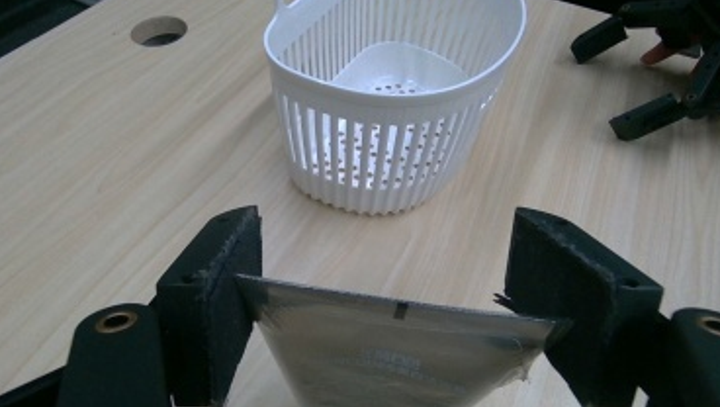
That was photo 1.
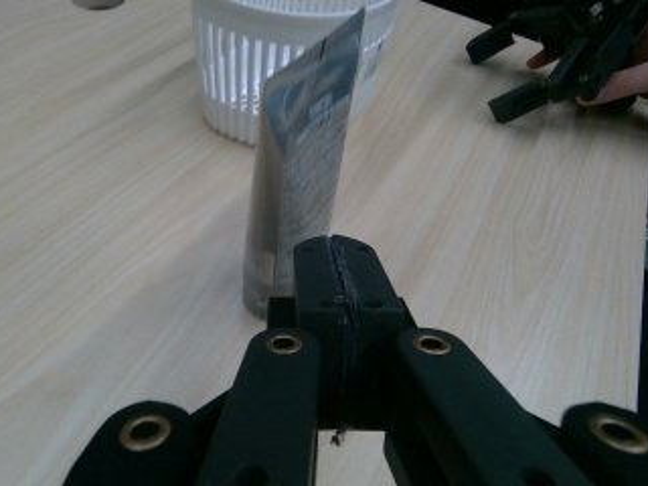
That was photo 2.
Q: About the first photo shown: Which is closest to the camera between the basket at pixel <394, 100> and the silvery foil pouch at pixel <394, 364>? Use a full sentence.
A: Between the silvery foil pouch at pixel <394, 364> and the basket at pixel <394, 100>, the nearer to the camera turns out to be the silvery foil pouch.
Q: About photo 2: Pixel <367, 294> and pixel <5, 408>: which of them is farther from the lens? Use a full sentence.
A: In terms of distance to the camera, between pixel <367, 294> and pixel <5, 408> the larger belongs to pixel <5, 408>.
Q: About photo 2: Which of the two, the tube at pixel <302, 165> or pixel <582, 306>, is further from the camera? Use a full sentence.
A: Comparing pixel <582, 306> and the tube at pixel <302, 165>, the more distant object is pixel <582, 306>.
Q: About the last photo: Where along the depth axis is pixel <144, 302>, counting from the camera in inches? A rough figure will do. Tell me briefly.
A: Pixel <144, 302> lies at roughly 9 inches from the camera.
